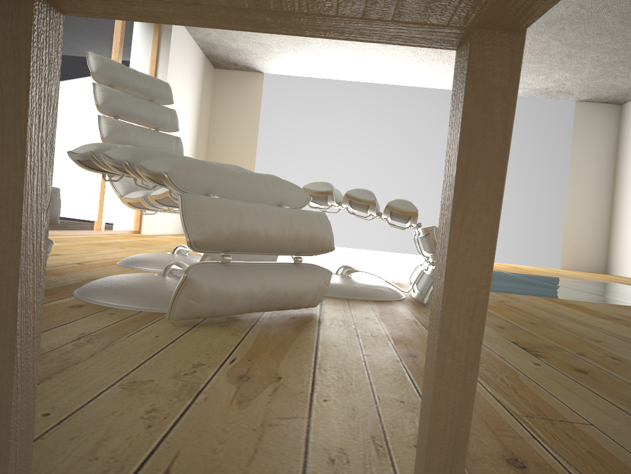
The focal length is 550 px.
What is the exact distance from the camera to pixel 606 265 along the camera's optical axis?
25.9 feet

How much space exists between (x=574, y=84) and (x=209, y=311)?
23.7 feet

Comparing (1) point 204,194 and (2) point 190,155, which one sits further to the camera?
(2) point 190,155

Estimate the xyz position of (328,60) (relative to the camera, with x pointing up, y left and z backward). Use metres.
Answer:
(2.10, -0.17, -7.18)

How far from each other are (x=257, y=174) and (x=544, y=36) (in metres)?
5.13

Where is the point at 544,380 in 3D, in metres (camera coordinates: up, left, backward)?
(-0.31, -0.44, -1.06)

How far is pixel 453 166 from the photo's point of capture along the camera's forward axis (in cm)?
37

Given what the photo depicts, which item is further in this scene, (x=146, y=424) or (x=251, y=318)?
(x=251, y=318)

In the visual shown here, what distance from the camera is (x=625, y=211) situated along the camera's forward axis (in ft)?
24.6

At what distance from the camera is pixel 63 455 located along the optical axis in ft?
1.80

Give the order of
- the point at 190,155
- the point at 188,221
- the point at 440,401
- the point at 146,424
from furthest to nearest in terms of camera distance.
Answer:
the point at 190,155 → the point at 188,221 → the point at 146,424 → the point at 440,401

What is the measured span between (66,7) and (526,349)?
4.26 feet

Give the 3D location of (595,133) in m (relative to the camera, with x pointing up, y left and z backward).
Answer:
(1.27, -4.06, -7.91)

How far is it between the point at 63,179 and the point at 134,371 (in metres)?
3.79

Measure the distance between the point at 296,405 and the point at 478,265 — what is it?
1.59ft

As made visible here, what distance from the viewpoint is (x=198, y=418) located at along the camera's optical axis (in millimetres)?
685

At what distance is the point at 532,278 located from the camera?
4644 millimetres

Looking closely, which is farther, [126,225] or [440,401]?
[126,225]

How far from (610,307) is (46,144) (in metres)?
2.93

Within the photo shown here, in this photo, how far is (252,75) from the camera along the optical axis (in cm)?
807

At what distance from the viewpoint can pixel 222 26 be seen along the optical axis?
387 millimetres

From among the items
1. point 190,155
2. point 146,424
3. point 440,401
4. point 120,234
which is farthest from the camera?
point 190,155

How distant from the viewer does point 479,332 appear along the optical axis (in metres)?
0.37
